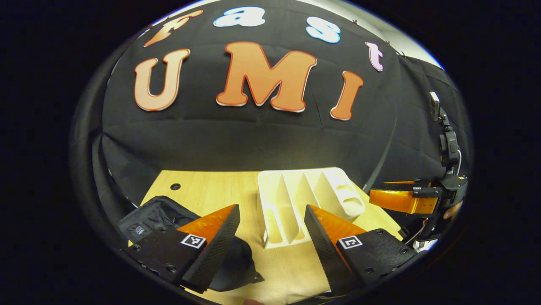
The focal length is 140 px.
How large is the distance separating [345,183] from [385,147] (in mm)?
548

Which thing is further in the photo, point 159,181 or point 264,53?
point 159,181

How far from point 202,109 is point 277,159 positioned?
447mm

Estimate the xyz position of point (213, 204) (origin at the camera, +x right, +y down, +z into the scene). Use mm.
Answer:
(-223, 222, 472)

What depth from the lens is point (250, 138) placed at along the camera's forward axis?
1.924 feet

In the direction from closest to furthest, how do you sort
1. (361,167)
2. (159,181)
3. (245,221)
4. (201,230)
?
(201,230) → (245,221) → (159,181) → (361,167)

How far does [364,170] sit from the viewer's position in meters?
0.76

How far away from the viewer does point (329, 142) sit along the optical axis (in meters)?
0.69

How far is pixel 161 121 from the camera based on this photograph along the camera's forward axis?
44.6 centimetres

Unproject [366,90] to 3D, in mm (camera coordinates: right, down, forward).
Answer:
(529, -403, 514)

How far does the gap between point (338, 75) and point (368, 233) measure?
668 millimetres

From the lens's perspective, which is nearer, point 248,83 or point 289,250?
point 289,250

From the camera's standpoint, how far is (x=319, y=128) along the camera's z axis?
2.043ft

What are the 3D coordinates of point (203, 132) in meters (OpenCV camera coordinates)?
(-0.285, -0.111, 0.526)

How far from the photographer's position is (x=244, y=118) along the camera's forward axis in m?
0.52

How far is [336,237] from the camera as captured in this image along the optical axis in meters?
0.07

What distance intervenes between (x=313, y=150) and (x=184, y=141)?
652mm

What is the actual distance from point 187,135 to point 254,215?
47.2cm

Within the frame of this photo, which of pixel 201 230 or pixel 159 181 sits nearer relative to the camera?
pixel 201 230

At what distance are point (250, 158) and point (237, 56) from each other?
1.708ft

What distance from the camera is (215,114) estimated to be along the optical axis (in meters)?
0.49

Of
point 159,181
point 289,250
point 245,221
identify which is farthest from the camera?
point 159,181

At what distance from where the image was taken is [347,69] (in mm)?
440
